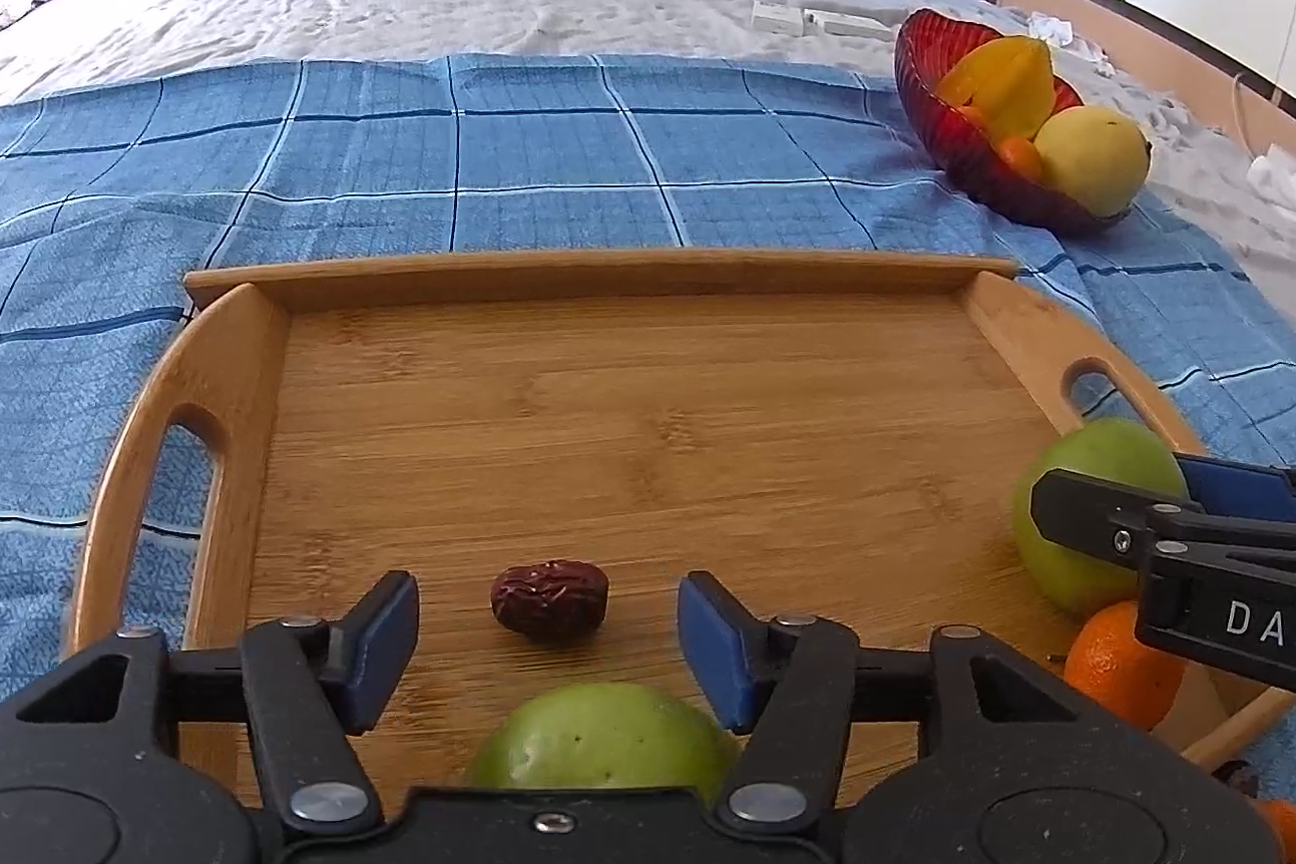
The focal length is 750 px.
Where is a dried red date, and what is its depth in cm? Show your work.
Location: (549, 600)
Opposite edges: (490, 602), (606, 602)
Size in pixels = 606 - 490 = 116 px
Actual size ≈ 2.8 cm
Depth = focal length × actual size / size in pixels = 750 × 2.8 / 116 = 18.1 cm
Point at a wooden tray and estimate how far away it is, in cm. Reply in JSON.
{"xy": [658, 415], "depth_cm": 24.8}
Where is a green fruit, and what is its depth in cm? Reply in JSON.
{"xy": [607, 741], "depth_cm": 11.1}
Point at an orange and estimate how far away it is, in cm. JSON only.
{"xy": [1124, 666], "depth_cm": 14.5}
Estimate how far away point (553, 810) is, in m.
0.06
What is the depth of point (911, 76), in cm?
43.9
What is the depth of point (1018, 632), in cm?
18.7
